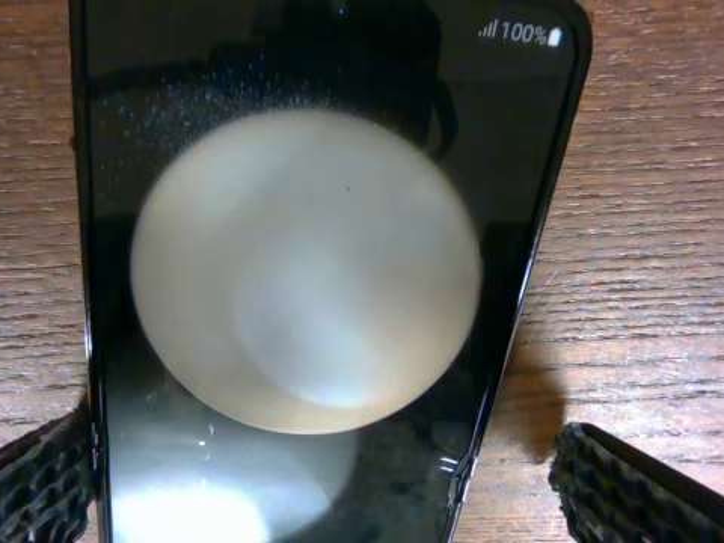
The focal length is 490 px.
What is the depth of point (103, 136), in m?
0.076
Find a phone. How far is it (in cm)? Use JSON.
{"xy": [456, 70], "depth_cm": 7.4}
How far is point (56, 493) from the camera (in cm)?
8.1
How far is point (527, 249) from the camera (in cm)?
8.5
